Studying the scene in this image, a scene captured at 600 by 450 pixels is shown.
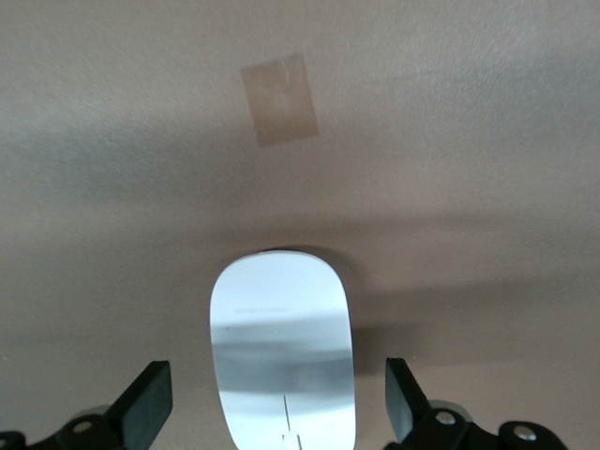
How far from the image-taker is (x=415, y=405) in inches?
4.50

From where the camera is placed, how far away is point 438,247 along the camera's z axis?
0.15 m

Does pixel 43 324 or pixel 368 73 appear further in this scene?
pixel 43 324

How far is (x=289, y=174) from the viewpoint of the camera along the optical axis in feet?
0.48

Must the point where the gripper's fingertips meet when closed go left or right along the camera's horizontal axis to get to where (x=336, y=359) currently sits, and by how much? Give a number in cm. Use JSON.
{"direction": "right", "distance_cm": 2.5}

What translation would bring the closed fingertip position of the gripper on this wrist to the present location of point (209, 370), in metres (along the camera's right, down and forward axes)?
(-0.036, 0.008, 0.016)

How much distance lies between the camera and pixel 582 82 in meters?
0.13

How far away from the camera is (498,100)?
13.3 centimetres

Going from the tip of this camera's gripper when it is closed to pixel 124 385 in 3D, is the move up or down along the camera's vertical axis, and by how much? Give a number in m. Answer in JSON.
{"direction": "down", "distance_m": 0.019}

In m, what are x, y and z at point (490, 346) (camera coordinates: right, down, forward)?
(0.086, 0.054, 0.166)

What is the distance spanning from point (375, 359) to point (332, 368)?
24 millimetres

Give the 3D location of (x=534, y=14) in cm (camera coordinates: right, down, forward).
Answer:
(8.0, -7.4, 12.4)

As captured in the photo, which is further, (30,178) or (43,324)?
(43,324)

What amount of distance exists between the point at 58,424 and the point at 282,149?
0.20m

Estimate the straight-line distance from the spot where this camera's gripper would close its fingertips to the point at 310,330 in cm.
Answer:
2.4

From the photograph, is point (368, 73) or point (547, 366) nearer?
point (368, 73)

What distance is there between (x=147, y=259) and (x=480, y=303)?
149 millimetres

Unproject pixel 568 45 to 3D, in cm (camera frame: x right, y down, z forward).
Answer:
(9.3, -6.4, 12.6)

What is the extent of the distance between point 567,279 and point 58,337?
239mm

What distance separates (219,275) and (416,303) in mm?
89

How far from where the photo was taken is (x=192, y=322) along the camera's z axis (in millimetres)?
172

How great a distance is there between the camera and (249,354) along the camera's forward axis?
0.530 ft

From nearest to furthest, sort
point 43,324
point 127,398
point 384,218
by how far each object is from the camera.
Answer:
1. point 127,398
2. point 384,218
3. point 43,324

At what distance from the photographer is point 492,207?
0.15 metres

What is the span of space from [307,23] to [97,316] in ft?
0.52

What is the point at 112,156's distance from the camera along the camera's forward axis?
0.15 metres

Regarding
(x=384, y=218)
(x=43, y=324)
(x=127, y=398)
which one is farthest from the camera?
(x=43, y=324)
